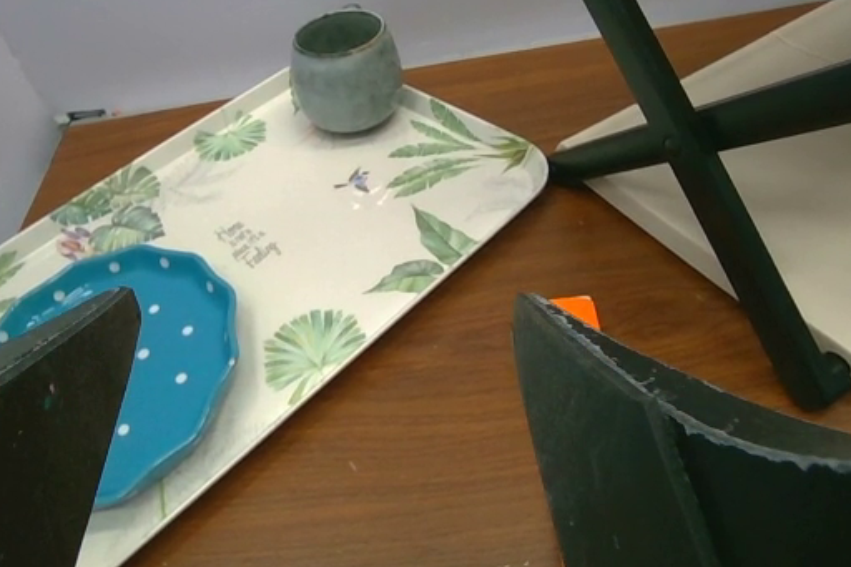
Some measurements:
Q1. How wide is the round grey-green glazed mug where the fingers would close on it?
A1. ~95 millimeters

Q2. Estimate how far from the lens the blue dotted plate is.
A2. ~427 millimeters

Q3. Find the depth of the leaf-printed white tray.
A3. ~498 millimeters

